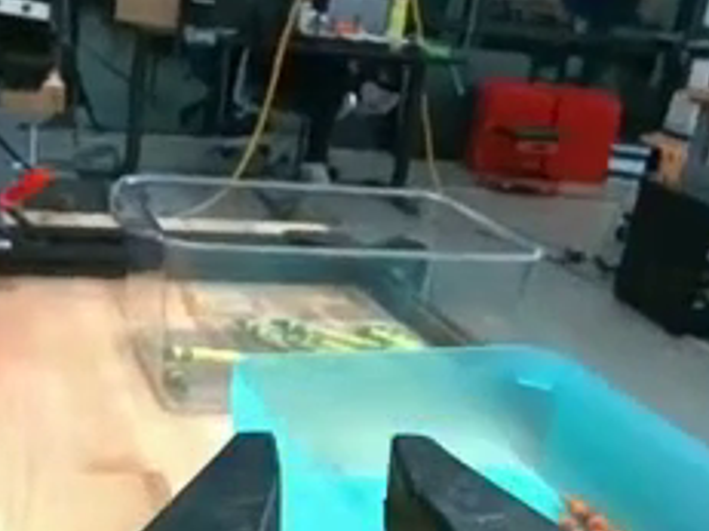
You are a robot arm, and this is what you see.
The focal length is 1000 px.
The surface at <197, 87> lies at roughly 15.2 feet from the camera.
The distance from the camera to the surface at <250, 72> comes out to 14.7 feet.
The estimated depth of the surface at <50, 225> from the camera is 2.6 feet.
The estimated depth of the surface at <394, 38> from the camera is 15.4 feet.
